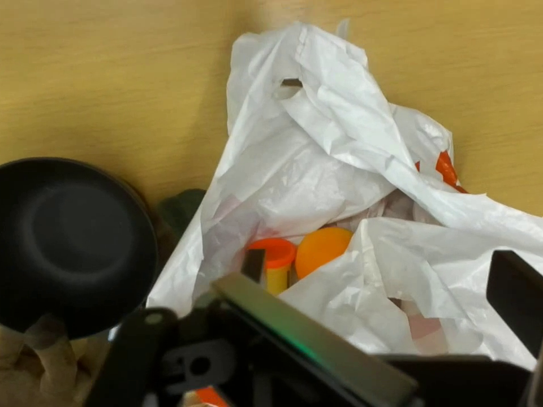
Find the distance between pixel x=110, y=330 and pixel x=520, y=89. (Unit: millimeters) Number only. 508
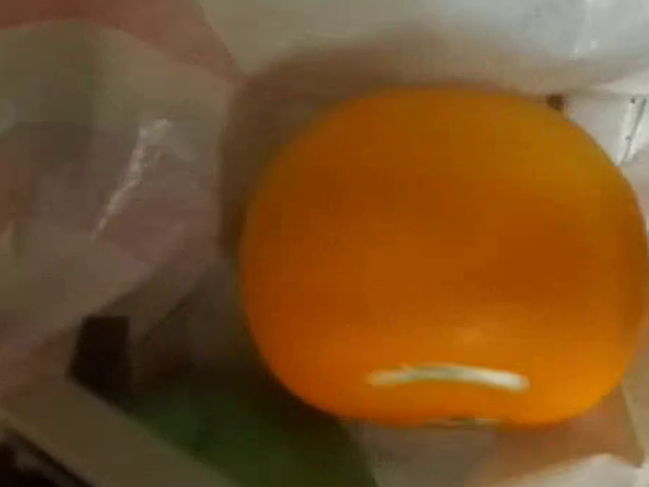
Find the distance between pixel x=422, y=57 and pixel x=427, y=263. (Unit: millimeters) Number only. 44
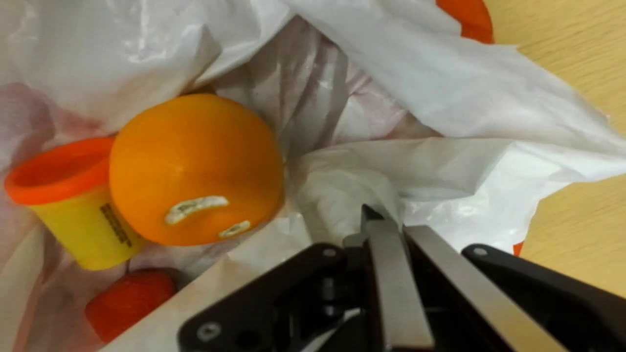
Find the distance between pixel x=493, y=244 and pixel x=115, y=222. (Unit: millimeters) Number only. 193
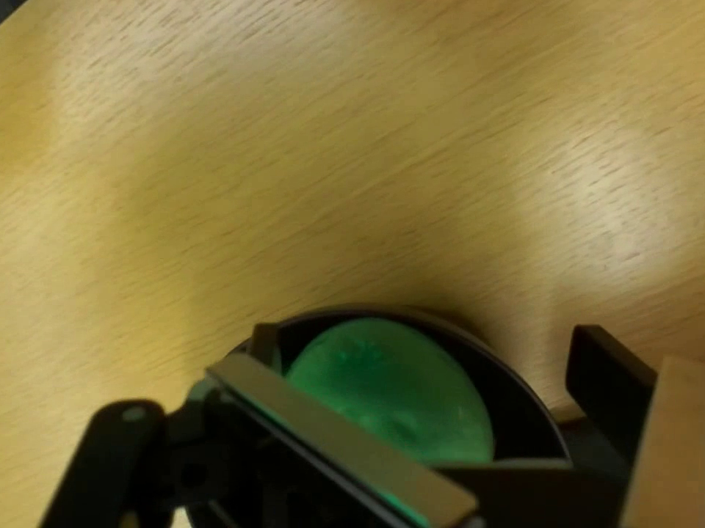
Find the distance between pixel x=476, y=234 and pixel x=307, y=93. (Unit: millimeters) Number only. 104
